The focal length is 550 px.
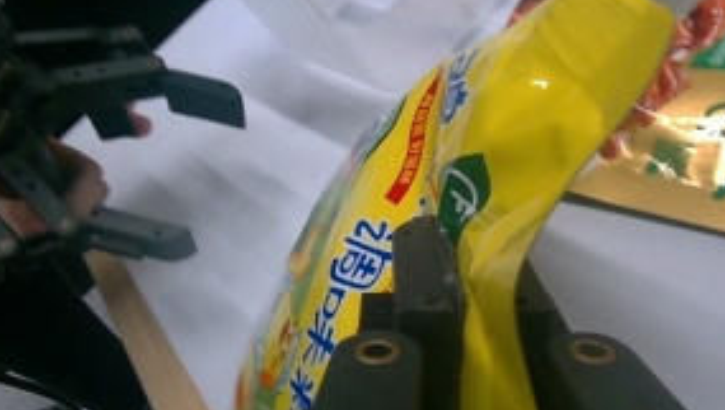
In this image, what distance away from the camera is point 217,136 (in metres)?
0.371

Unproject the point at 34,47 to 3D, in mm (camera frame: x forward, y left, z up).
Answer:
(263, 148, 71)

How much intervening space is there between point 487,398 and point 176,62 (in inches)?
18.42

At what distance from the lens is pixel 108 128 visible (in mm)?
297

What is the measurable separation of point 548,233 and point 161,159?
0.285 m

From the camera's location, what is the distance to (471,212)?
9.3 centimetres

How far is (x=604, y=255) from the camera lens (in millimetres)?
185

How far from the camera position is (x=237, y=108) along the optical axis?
0.892ft

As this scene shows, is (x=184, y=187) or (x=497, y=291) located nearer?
(x=497, y=291)

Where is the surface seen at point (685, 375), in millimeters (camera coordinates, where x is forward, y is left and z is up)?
(151, -93, -49)

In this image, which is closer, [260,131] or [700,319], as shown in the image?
[700,319]

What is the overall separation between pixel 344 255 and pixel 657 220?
11.5 centimetres

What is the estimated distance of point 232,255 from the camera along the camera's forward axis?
11.51 inches

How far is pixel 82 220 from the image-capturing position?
22.8cm

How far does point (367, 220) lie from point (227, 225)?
19.3 cm

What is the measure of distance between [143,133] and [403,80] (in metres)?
0.145

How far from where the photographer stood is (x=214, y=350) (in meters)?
0.260

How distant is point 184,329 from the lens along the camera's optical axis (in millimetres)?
278

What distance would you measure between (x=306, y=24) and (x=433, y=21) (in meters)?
0.065

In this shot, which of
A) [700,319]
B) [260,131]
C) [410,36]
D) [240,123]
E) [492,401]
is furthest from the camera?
[260,131]

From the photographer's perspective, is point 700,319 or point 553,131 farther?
point 700,319

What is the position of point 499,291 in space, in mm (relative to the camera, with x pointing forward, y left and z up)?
(77, -20, -12)

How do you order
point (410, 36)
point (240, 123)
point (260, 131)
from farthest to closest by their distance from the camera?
1. point (260, 131)
2. point (240, 123)
3. point (410, 36)
